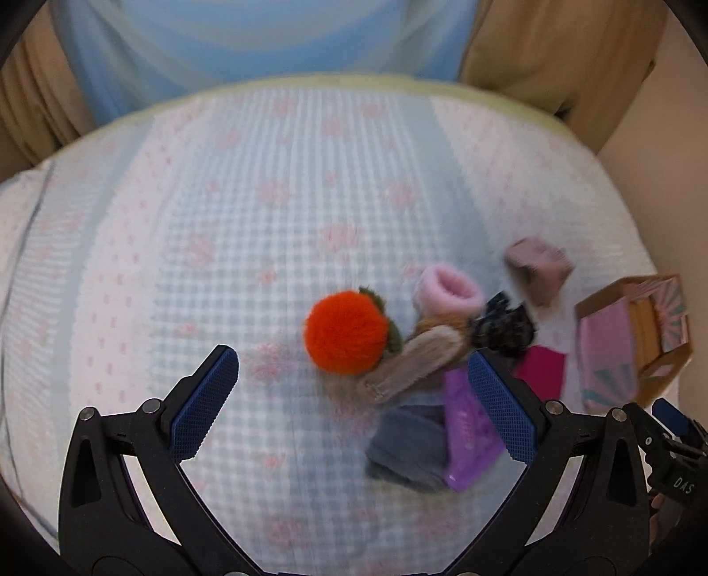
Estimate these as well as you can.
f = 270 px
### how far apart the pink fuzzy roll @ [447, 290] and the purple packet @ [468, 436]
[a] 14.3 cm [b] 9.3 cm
a

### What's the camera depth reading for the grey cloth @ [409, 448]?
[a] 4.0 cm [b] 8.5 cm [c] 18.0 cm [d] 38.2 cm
c

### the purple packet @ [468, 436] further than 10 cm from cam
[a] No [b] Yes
b

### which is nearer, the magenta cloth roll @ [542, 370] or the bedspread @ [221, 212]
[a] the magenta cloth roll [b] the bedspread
a

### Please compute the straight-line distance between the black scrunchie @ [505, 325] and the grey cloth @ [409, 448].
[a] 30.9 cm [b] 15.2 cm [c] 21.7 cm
b

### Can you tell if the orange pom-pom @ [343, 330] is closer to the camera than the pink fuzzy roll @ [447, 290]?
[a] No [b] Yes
b

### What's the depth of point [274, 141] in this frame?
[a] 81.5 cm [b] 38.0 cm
b

